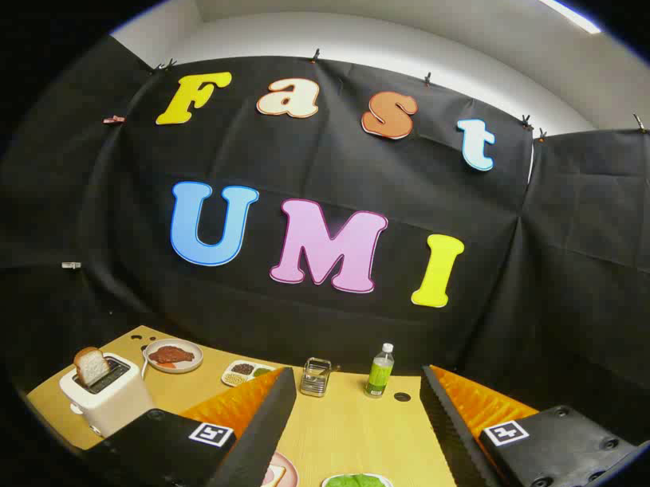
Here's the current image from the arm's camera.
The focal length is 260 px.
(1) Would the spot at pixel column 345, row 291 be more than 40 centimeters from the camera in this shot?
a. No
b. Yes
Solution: b.
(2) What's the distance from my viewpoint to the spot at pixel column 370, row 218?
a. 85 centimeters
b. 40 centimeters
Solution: a.
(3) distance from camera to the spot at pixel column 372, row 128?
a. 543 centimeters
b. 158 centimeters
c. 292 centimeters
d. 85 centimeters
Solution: d.
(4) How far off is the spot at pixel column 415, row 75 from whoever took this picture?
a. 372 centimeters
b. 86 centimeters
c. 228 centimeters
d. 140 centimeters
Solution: b.
